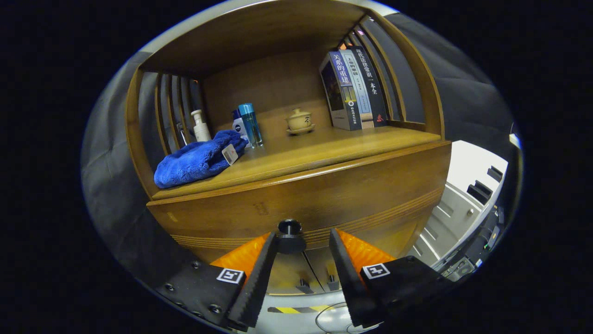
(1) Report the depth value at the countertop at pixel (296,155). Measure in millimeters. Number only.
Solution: 221
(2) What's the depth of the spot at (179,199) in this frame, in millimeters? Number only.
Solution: 179
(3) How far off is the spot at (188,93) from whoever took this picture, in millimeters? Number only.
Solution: 322
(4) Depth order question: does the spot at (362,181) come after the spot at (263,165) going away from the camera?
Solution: No
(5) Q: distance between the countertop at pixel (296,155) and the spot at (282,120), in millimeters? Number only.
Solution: 329
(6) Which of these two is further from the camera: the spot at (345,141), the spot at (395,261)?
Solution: spot at (345,141)
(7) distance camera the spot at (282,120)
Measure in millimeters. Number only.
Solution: 492
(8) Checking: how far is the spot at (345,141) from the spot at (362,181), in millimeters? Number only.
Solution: 99
